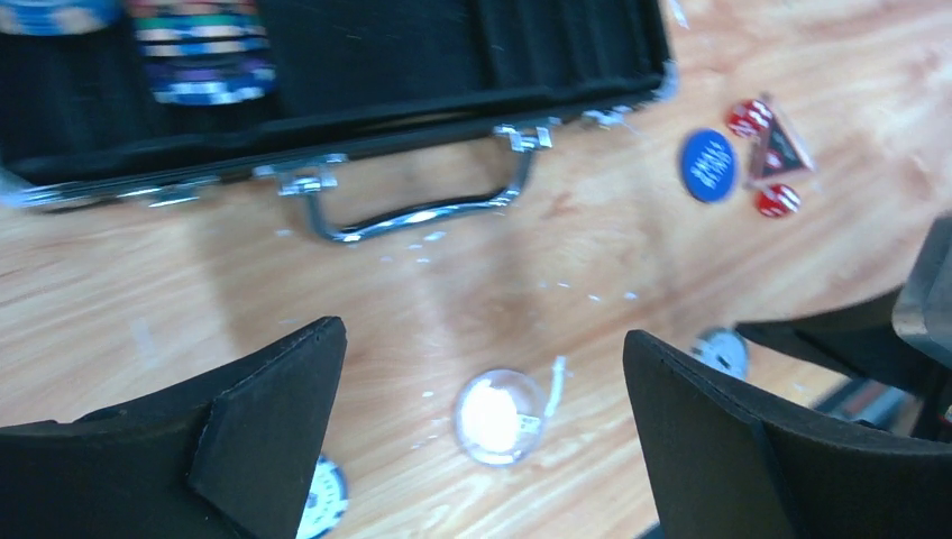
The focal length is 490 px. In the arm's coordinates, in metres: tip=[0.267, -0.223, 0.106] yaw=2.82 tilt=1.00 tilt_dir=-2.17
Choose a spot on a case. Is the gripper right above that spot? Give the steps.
Case: pixel (411, 73)
Where the gripper would land: (408, 324)
Offset right in the image ≈ -0.005 m
Offset up in the image ≈ 0.120 m
Image right, in the arm's axes = (cos(yaw), sin(yaw)) = (cos(2.82), sin(2.82)) = (-0.949, 0.316)
Image up, in the arm's axes = (-sin(yaw), cos(yaw)) = (-0.316, -0.949)
Move = offset right × image right + offset up × image up = -0.005 × (-0.949, 0.316) + 0.120 × (-0.316, -0.949) = (-0.033, -0.115) m
New position = tip + move = (0.267, -0.223) + (-0.033, -0.115) = (0.234, -0.338) m
Distance to move = √((-0.033)² + (-0.115)²) = 0.120 m
Lined up (within 0.02 m)? 0.120 ≥ 0.02, so no
